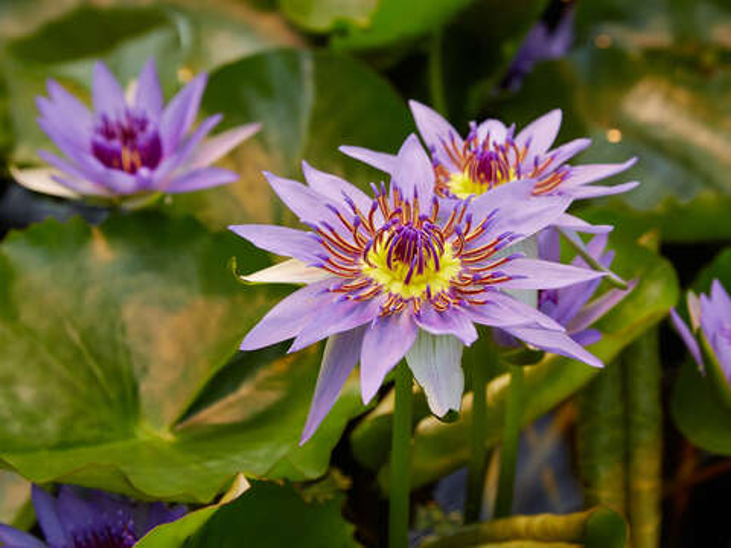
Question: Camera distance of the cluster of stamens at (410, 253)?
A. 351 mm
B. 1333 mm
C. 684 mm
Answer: A

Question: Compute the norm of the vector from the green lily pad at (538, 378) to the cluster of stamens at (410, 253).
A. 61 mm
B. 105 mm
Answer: B

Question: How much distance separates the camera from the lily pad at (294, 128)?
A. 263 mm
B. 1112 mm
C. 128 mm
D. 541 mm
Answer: D

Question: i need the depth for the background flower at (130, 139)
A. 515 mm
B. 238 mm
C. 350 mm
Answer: A

